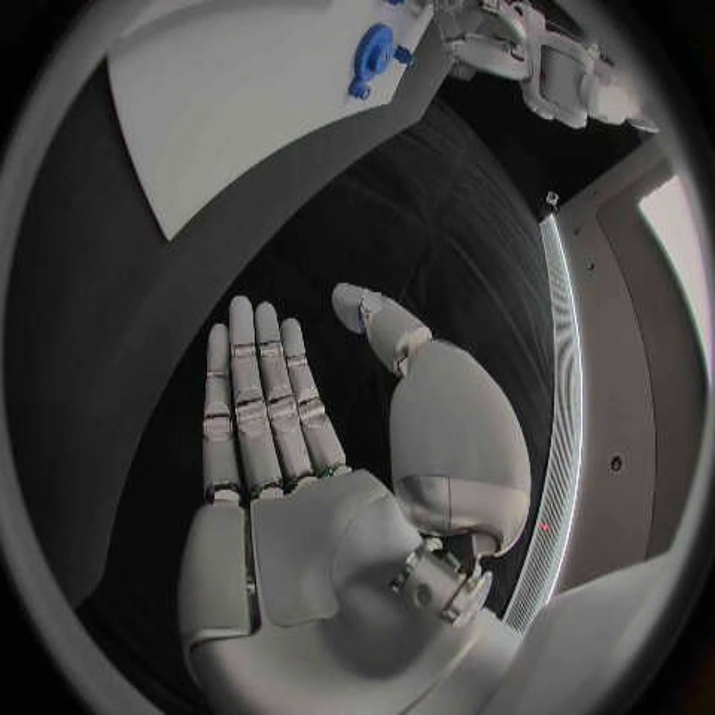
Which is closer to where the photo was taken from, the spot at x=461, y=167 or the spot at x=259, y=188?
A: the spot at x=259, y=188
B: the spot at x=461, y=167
A
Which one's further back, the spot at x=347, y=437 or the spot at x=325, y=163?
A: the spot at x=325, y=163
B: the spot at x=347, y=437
B
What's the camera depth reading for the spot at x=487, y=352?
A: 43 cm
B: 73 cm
B
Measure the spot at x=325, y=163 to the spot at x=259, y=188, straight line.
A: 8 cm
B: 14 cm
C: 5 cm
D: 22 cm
B
